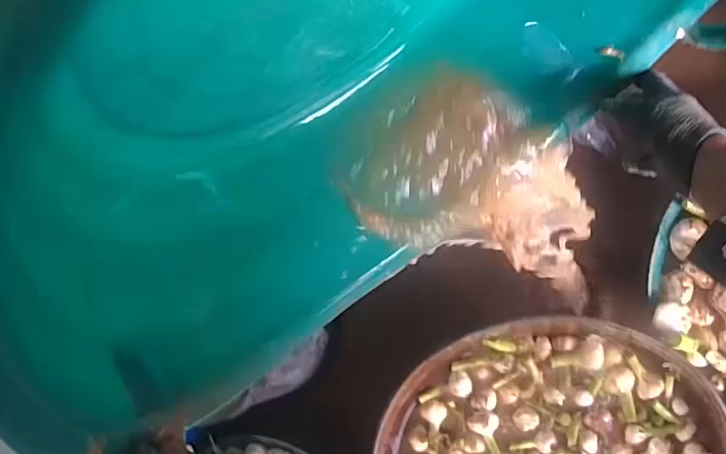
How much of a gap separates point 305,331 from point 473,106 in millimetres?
269

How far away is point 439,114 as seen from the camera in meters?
0.50

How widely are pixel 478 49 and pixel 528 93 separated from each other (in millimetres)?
66

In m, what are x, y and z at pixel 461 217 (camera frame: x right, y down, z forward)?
(0.100, -0.010, 0.530)

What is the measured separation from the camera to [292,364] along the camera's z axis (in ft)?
3.01

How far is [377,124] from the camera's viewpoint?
503mm

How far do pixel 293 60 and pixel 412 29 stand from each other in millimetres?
118

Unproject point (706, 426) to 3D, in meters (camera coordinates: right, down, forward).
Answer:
(0.559, 0.362, 0.716)

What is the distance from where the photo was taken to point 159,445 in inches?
10.48

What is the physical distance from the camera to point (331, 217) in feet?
1.64

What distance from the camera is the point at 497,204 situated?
0.55 m

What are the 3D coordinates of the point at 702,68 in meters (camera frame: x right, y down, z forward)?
(0.718, -0.344, 0.924)

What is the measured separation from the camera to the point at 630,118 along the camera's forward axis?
0.39 meters

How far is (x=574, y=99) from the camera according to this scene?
0.47 metres

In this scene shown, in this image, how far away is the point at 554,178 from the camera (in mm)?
538
